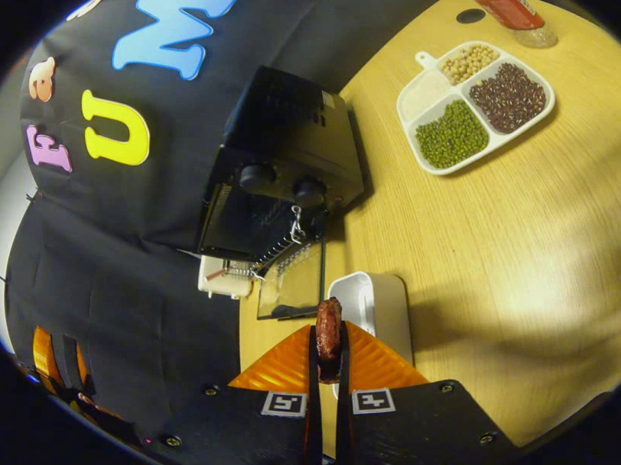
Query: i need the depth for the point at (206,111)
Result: 0.507 metres
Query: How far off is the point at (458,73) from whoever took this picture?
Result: 0.150 metres
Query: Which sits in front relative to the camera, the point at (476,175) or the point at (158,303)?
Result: The point at (476,175)
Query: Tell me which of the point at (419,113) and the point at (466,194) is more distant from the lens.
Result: The point at (419,113)
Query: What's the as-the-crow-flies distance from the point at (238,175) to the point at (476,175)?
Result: 0.227 metres
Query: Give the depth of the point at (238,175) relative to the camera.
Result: 0.247 metres
